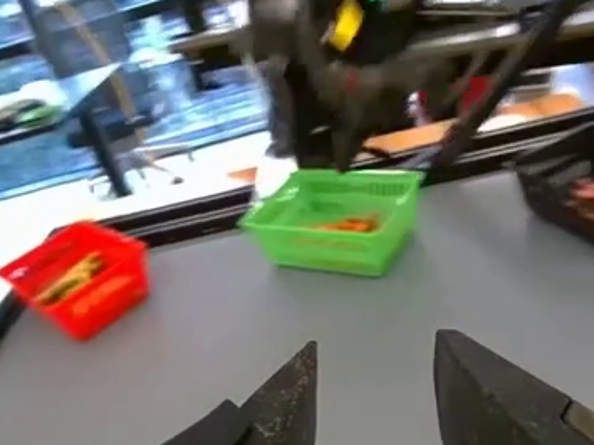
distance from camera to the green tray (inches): 23.7
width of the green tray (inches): 6.5
